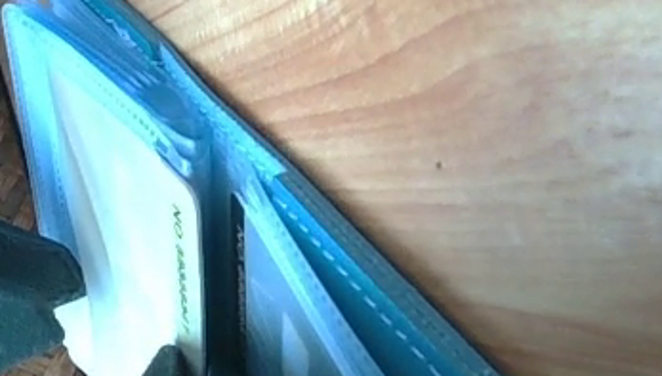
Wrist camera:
Input: Of the point at <41, 104> and the point at <237, 14>, is the latter farther from the camera?
Output: no
Input: What's the camera's distance to the point at <338, 252> (centimeters)? Digits only.
Output: 9.4
Input: please estimate depth for the point at <46, 220>
(in centimeters) Digits only.
Output: 19.1
Input: How much deeper does the point at <46, 319> sit in the image than the point at <315, 228> (centimeters)? Digits only.
Output: 6.2
Input: How far into the scene is the point at <384, 35>, counting from the camera (centimeters)? Digits only.
Output: 8.4
Input: How far is the point at <237, 14> away from the point at <41, 104> (centimeters)? Digits only.
Output: 7.7
